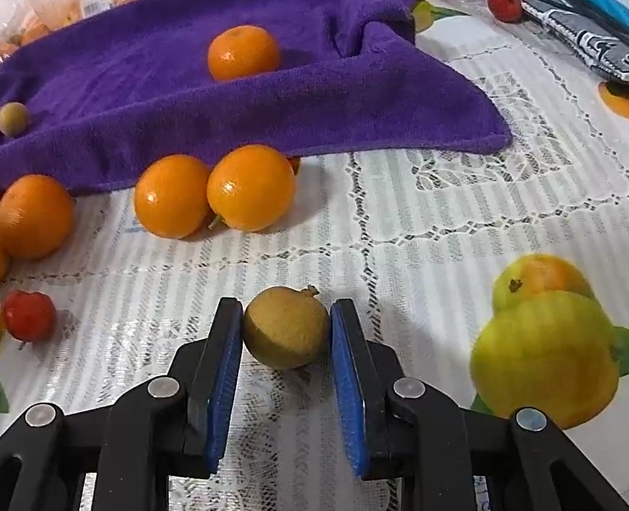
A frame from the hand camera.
In camera coordinates, point (284,187) has a depth of 14.8 centimeters.
The 3D distance between point (490,305) and point (352,212) comes to 6.4 centimeters.
Point (223,67) sits deeper in the scene than point (323,407), by 8.1 centimeters.
The camera sees point (352,212) at a depth of 15.8 centimeters.
As far as I can tell, point (513,217) is 14.3 centimeters from the camera.
